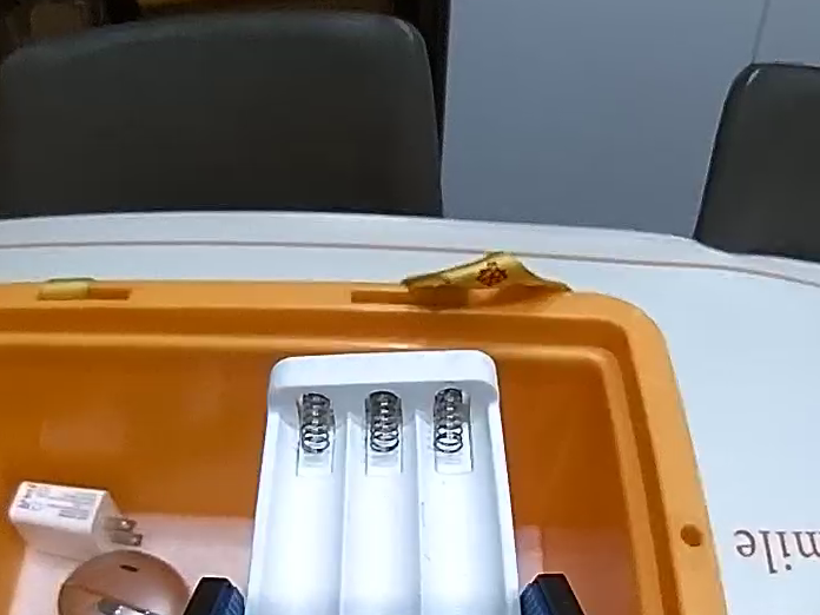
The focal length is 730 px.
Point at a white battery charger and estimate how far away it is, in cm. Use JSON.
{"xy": [379, 531], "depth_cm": 12.8}
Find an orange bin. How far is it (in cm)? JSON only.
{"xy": [654, 428], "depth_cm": 21.4}
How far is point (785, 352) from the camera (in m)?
0.44
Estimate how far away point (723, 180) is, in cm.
47.8
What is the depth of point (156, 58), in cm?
50.9
